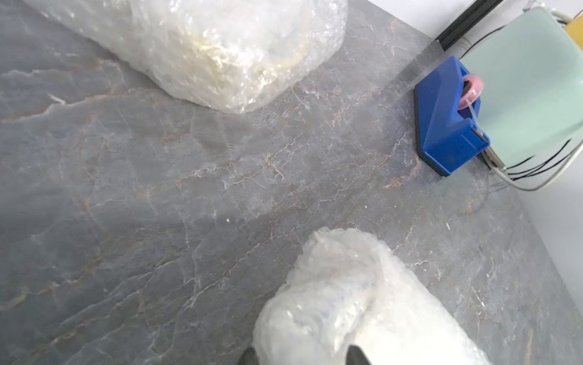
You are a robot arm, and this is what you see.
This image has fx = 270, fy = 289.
Which lies at a shorter distance from the camera: the surface at (234, 330) or the surface at (346, 128)?

the surface at (234, 330)

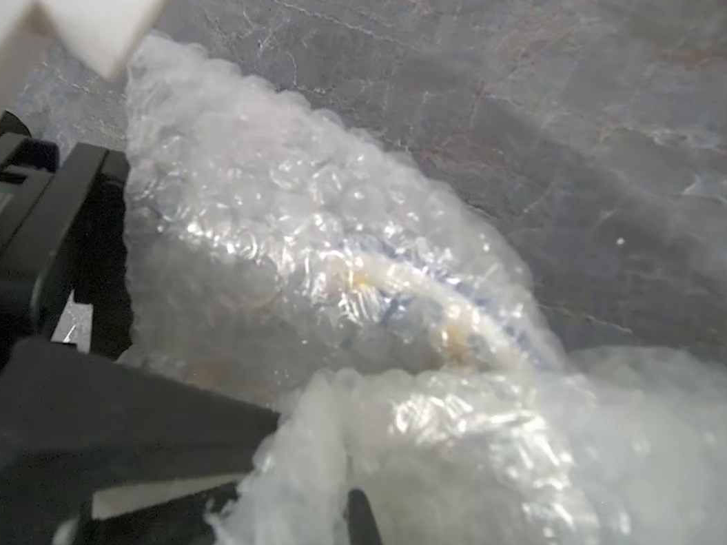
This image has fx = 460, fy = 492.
Which lies at a shorter distance from the camera: the surface at (719, 105) or the surface at (530, 52)?

the surface at (719, 105)

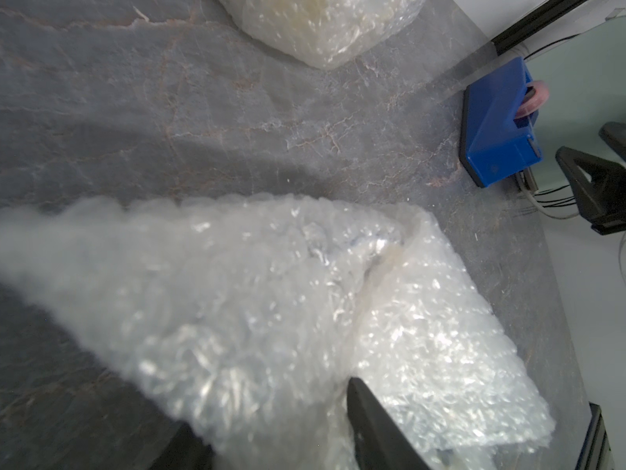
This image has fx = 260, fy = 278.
Which lies at a shorter distance from the camera: the surface at (499, 224) or the surface at (81, 63)?

the surface at (81, 63)

